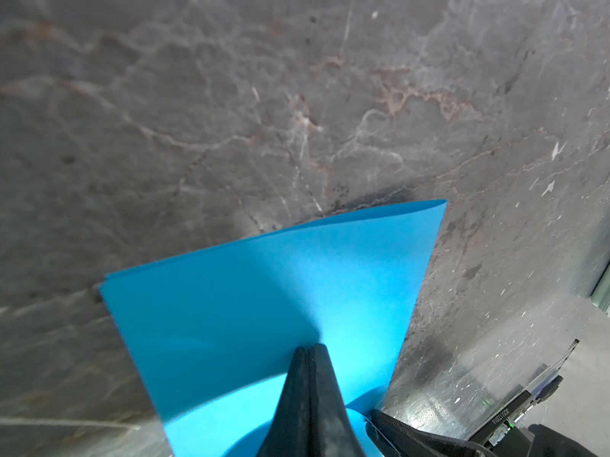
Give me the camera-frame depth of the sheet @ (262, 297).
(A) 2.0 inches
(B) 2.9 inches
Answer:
(B) 2.9 inches
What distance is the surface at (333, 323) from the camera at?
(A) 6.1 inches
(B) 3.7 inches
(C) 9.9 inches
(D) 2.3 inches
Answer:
(B) 3.7 inches
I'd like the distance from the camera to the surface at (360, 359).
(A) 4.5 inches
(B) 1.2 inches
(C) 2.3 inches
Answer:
(A) 4.5 inches
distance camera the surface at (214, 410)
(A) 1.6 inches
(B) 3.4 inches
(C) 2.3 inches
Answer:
(B) 3.4 inches
